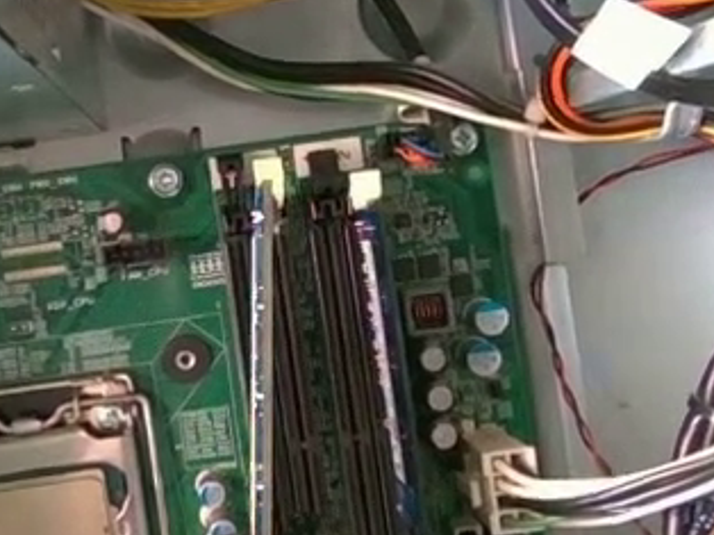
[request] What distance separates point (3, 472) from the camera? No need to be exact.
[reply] Approximately 0.21 metres
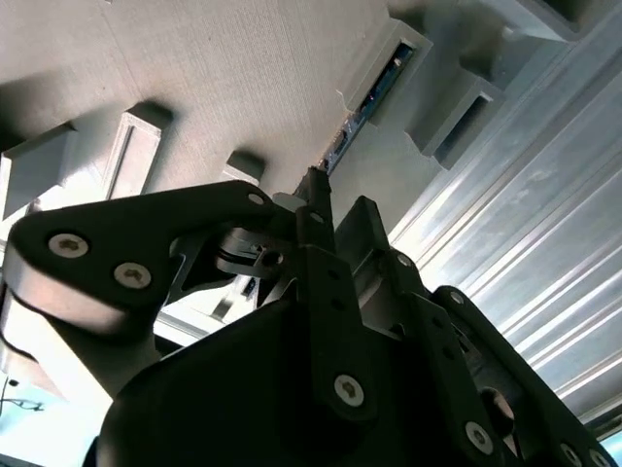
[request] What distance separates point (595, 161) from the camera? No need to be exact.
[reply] Approximately 0.18 metres
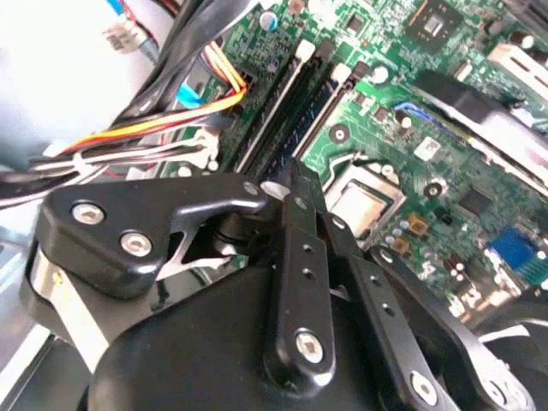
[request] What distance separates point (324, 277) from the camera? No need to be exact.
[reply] Approximately 0.09 metres
